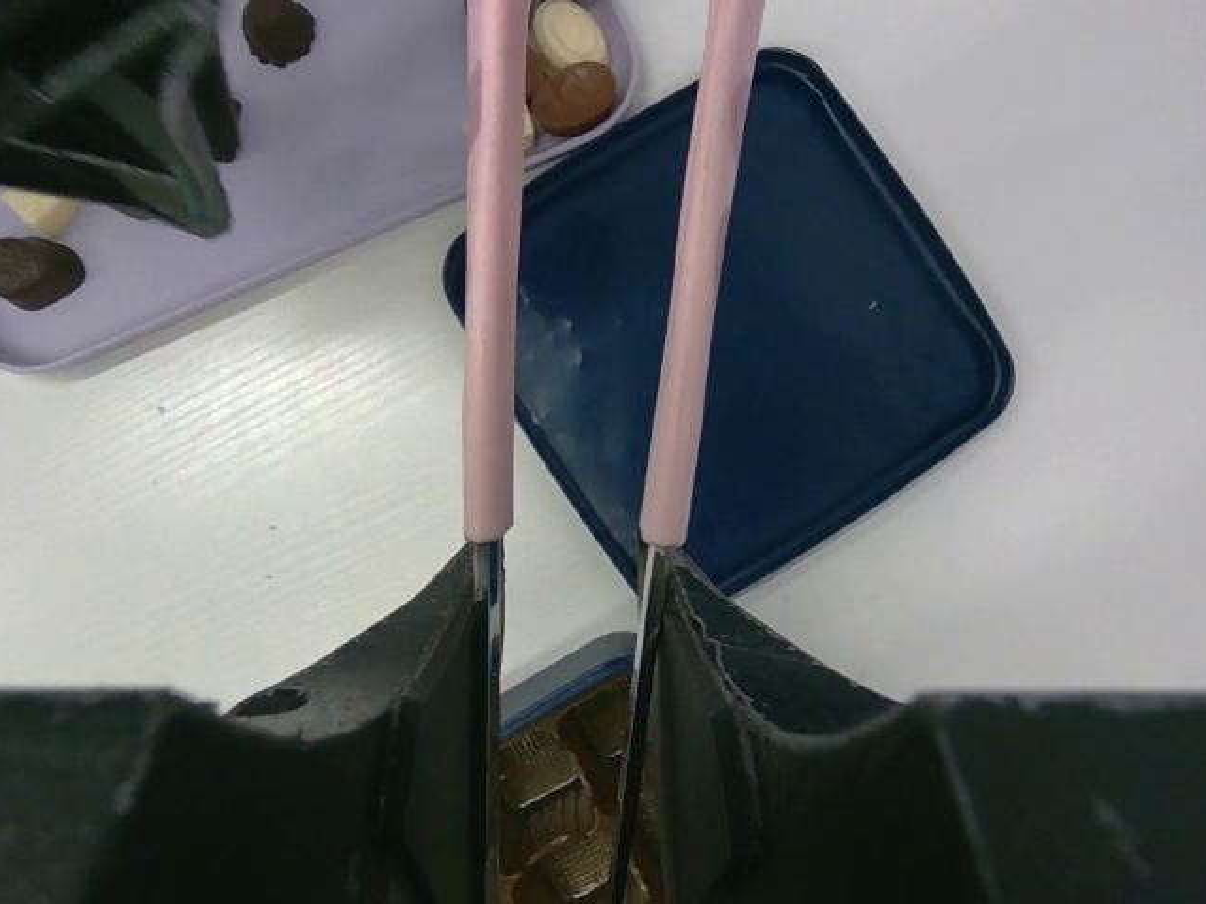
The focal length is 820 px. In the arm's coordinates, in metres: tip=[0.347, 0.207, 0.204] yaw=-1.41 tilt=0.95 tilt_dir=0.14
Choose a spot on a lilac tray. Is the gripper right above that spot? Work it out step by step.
Lilac tray: pixel (351, 161)
Spot straight below the gripper: (563, 521)
Error right in the image ≈ -0.091 m
Error up in the image ≈ 0.153 m
Image right, in the arm's axes = (cos(yaw), sin(yaw)) = (cos(-1.41), sin(-1.41)) = (0.160, -0.987)
Image up, in the arm's axes = (-sin(yaw), cos(yaw)) = (0.987, 0.160)
Move = error right × image right + error up × image up = -0.091 × (0.160, -0.987) + 0.153 × (0.987, 0.160) = (0.136, 0.114) m
New position = tip + move = (0.347, 0.207) + (0.136, 0.114) = (0.483, 0.321) m
Distance to move = √(0.136² + 0.114²) = 0.177 m
Lined up (within 0.02 m)? 0.177 ≥ 0.02, so no
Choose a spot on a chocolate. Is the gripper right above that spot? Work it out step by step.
Chocolate: pixel (34, 274)
Spot straight below the gripper: (563, 521)
Error right in the image ≈ -0.216 m
Error up in the image ≈ 0.101 m
Image right, in the arm's axes = (cos(yaw), sin(yaw)) = (cos(-1.41), sin(-1.41)) = (0.160, -0.987)
Image up, in the arm's axes = (-sin(yaw), cos(yaw)) = (0.987, 0.160)
Move = error right × image right + error up × image up = -0.216 × (0.160, -0.987) + 0.101 × (0.987, 0.160) = (0.065, 0.229) m
New position = tip + move = (0.347, 0.207) + (0.065, 0.229) = (0.412, 0.436) m
Distance to move = √(0.065² + 0.229²) = 0.238 m
Lined up (within 0.02 m)? 0.238 ≥ 0.02, so no
